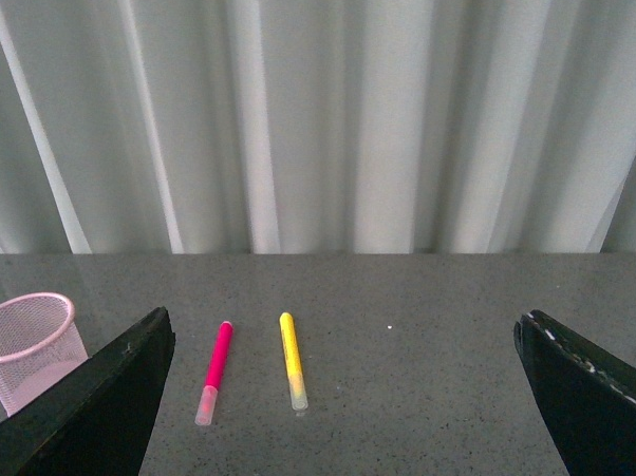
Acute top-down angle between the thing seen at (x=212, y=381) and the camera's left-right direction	90 degrees
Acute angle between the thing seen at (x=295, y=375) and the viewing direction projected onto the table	10 degrees
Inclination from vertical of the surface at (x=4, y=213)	4 degrees
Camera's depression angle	31 degrees
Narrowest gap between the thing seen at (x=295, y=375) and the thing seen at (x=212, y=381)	5.8 centimetres
